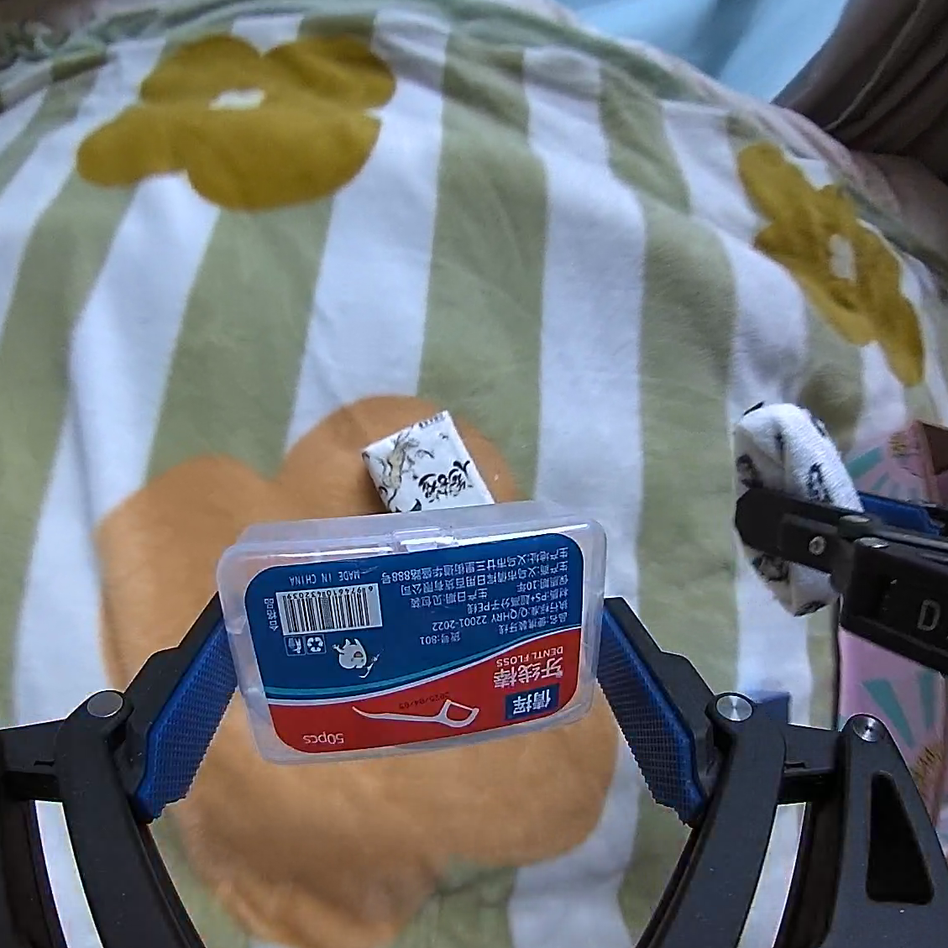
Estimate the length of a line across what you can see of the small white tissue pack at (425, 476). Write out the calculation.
True span ≈ 4.7 cm
Edges: (381, 499), (470, 454)
Apparent span = √((470 − 381)² + (499 − 454)²) = 100 px
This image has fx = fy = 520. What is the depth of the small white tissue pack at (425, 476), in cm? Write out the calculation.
Depth = focal length × true span / apparent span = 520 × 4.7 / 100 = 24.4 cm
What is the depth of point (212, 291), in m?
0.263
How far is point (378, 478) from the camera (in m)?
0.244
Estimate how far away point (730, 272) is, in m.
0.304
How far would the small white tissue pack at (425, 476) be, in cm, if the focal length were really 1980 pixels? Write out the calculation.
Depth = focal length × true span / apparent span = 1980 × 4.7 / 100 = 93.1 cm
